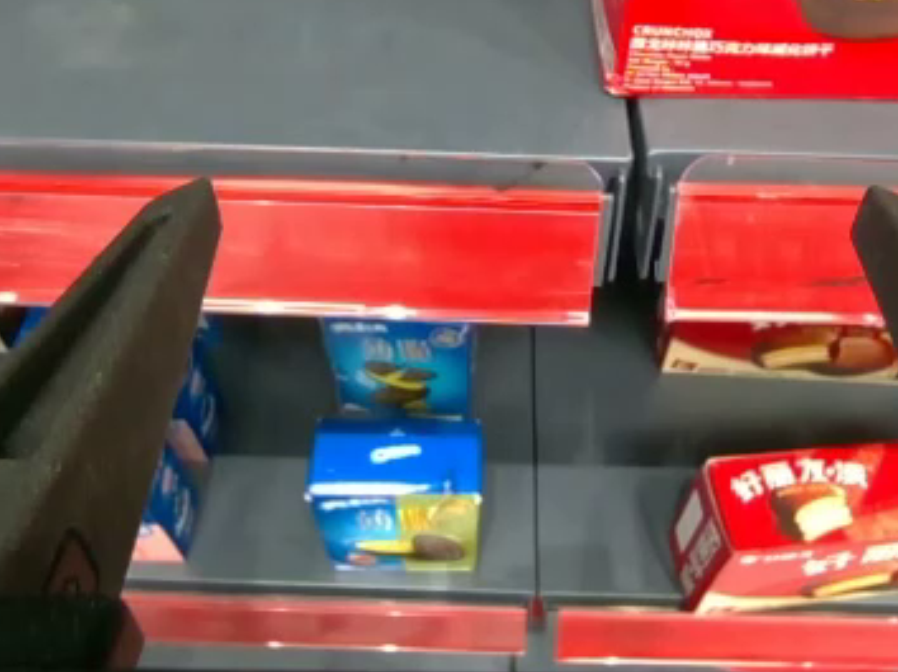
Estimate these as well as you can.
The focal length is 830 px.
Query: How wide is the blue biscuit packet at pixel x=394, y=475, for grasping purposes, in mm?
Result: 96 millimetres
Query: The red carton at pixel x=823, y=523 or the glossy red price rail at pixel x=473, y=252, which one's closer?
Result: the glossy red price rail
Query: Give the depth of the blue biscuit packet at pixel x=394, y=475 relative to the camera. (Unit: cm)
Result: 46.4 centimetres
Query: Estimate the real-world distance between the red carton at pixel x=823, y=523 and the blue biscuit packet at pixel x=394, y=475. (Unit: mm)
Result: 245 millimetres
